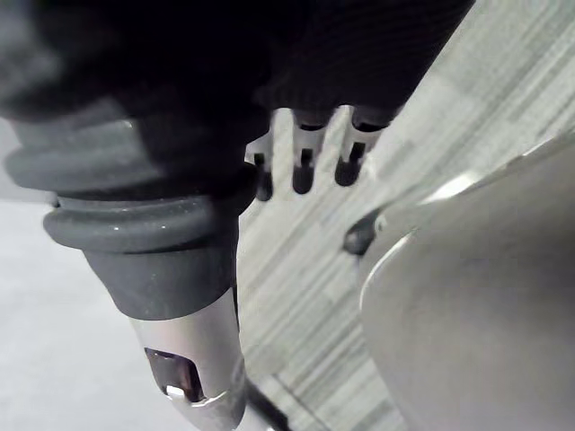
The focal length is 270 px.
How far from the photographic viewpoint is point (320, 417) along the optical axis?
0.588m

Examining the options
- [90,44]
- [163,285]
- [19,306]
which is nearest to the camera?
[90,44]

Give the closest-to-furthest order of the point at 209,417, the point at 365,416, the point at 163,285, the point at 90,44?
the point at 90,44, the point at 163,285, the point at 209,417, the point at 365,416

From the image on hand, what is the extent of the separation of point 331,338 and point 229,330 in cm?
55.8

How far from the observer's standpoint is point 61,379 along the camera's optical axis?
405 mm

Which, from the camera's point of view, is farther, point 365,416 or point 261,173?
point 365,416

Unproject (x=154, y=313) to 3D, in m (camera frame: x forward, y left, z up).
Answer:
(0.062, 0.028, -0.020)

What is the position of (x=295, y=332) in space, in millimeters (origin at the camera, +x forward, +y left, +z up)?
(599, -34, -231)

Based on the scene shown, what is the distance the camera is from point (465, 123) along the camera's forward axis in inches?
19.81

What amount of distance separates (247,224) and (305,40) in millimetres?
577

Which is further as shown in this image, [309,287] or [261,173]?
[309,287]

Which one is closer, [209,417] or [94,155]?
[94,155]

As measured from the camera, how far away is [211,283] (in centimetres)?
6.3

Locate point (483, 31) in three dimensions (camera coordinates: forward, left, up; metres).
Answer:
(0.492, -0.373, 0.356)

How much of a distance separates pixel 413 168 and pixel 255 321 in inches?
18.26

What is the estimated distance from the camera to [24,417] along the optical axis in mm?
342

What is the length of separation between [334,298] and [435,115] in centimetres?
40.7

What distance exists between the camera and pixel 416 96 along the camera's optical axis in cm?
52.3

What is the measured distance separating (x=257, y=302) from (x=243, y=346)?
11.2cm

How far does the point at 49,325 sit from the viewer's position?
0.458 meters

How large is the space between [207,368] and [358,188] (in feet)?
1.729

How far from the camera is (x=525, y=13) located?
0.474 meters

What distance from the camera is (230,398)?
0.084 metres
